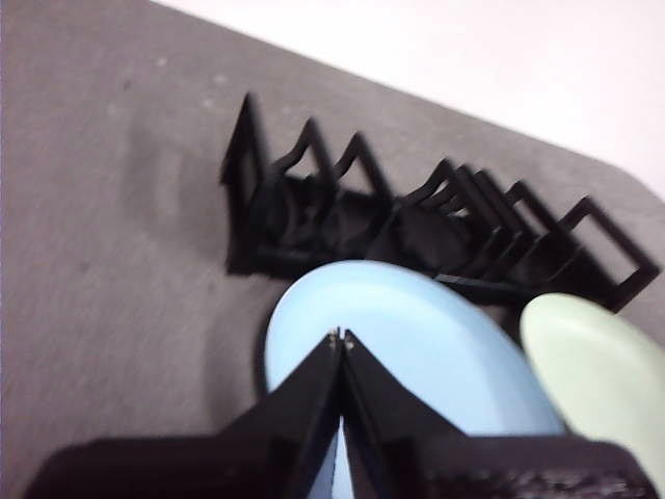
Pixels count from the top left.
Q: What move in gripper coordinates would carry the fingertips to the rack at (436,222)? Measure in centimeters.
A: In the gripper's frame, the offset from the fingertips to the rack at (436,222) is 9.0 cm right, 5.8 cm down and 30.6 cm forward.
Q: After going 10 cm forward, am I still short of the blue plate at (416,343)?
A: yes
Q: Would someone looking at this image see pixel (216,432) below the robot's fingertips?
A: Yes.
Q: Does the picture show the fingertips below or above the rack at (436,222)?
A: The fingertips appear below the rack at (436,222) in the picture.
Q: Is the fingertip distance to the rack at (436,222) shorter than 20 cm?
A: no
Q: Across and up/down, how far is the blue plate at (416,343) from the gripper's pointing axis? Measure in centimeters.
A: Move the gripper 5.5 cm right and 11.3 cm down.
